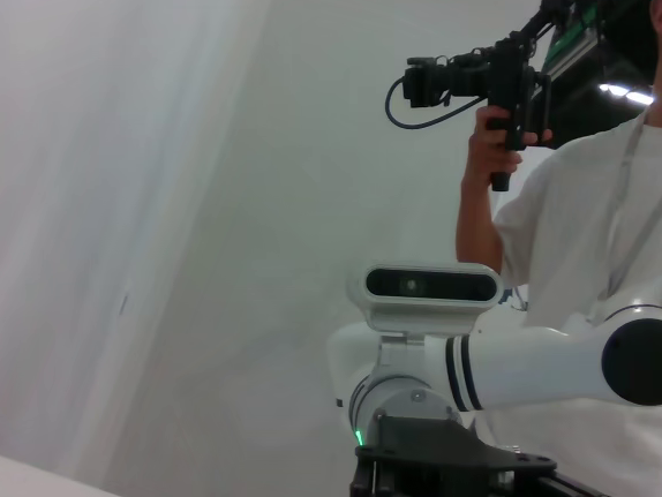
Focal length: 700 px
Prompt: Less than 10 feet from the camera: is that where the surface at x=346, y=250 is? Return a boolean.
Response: true

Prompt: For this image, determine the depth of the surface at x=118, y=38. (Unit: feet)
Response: 2.9 feet

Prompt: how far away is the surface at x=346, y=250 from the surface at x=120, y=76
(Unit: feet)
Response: 2.7 feet

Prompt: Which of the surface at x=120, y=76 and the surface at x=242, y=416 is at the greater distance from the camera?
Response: the surface at x=242, y=416

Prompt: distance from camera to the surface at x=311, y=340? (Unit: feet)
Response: 5.4 feet

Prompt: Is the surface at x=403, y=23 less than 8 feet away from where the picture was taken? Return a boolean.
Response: true

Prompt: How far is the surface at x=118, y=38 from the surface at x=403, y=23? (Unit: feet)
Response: 3.0 feet

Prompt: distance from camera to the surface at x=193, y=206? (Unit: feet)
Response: 5.2 feet

